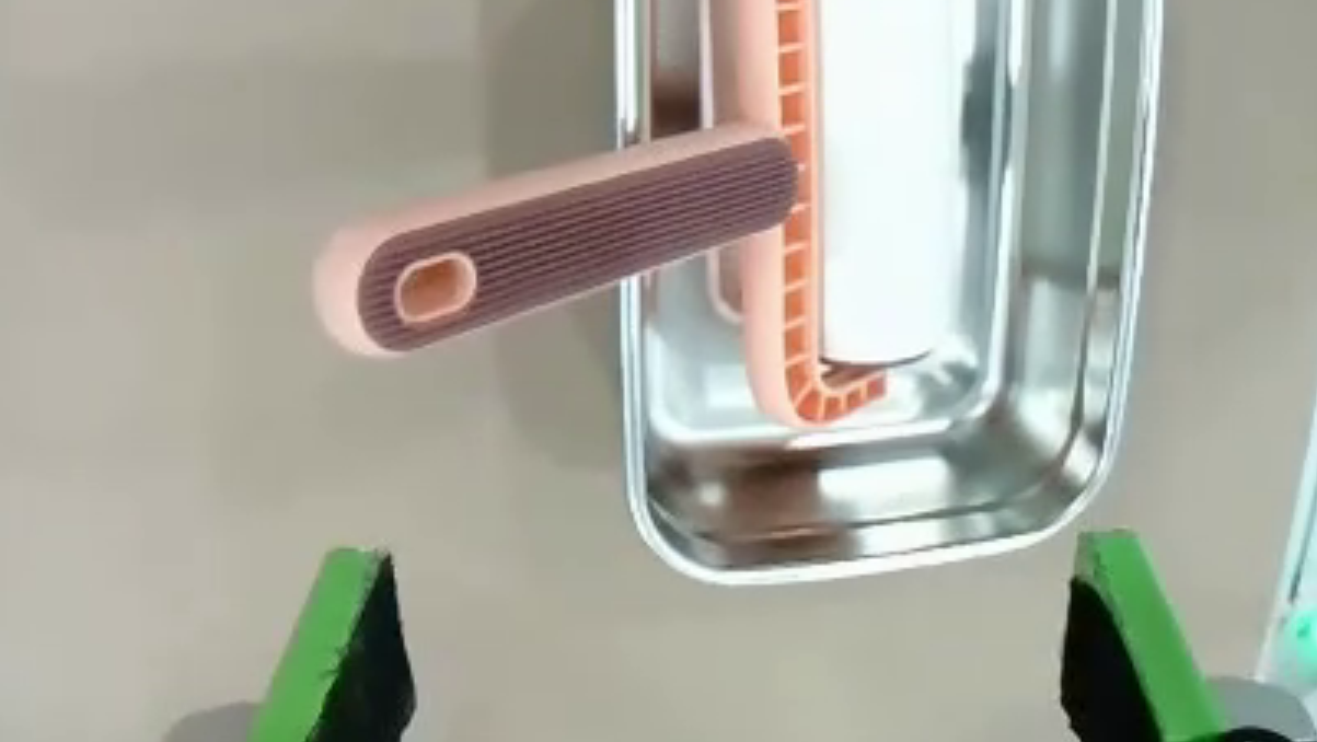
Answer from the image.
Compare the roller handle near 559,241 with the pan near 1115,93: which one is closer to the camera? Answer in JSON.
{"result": "roller handle"}
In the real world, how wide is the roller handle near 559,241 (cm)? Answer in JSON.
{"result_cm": 2.4}
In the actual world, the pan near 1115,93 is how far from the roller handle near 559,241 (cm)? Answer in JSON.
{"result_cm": 14.7}
